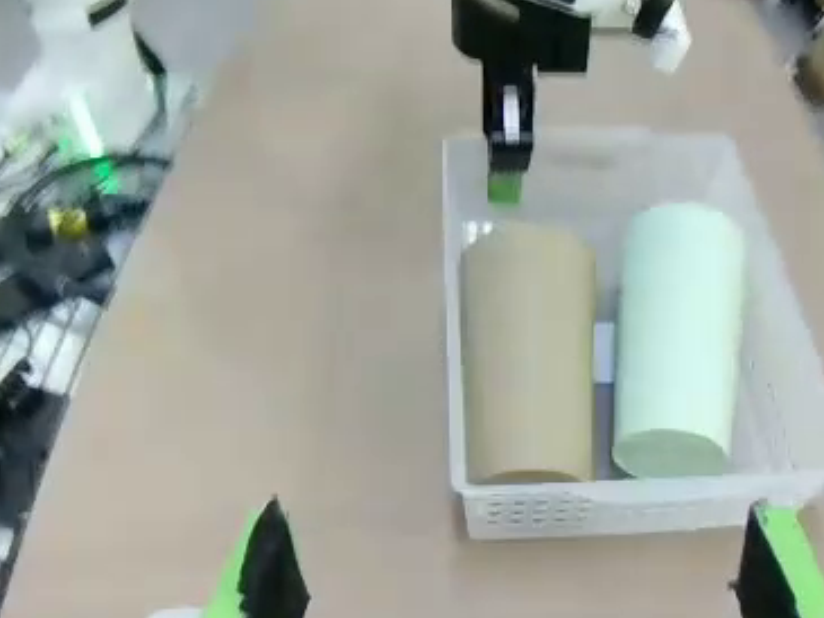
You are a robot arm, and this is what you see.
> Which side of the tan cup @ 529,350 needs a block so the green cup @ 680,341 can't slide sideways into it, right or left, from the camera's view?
right
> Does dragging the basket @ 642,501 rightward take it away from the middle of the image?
yes
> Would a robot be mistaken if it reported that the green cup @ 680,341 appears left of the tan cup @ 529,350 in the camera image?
yes
